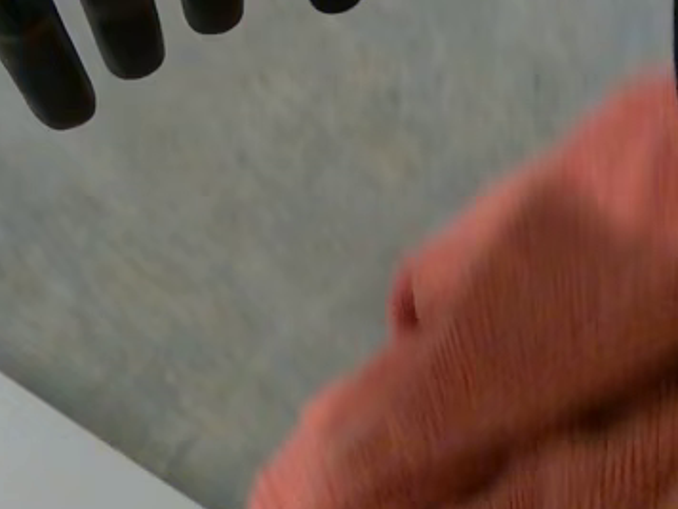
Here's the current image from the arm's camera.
Q1. What is the Euclidean distance between pixel (x=52, y=490) and pixel (x=166, y=410) (inches)?
A1. Looks like 4.0 inches.

Q2. For my depth test, please say which of pixel (x=166, y=410) and pixel (x=52, y=490) is the farther object.
A2. Pixel (x=166, y=410) is further away.

Q3. How far is pixel (x=398, y=20) away from pixel (x=99, y=92) (inches)?
A3. Around 7.5 inches.

Q4. How much distance separates the camera from pixel (x=99, y=92) (inches)?
A4. Roughly 18.2 inches.

Q5. distance camera pixel (x=73, y=334)
In inches, please.
A5. I'd estimate 18.8 inches.

